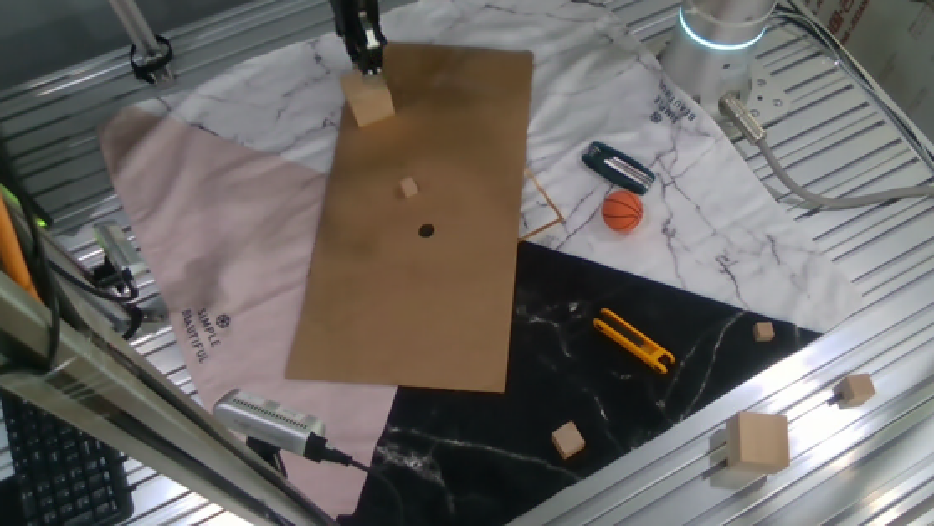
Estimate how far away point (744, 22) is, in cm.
103.7
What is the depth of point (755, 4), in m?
1.01
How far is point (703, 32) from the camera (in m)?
1.07
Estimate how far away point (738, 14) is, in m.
1.02
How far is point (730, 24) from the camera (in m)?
1.04
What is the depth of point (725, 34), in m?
1.06
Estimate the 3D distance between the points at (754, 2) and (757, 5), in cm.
1.1
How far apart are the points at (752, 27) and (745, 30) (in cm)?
1.0
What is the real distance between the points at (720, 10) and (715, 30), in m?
0.04
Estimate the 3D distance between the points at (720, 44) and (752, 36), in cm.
4.5
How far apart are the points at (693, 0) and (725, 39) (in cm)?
7.0
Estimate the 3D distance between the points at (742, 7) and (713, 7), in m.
0.04
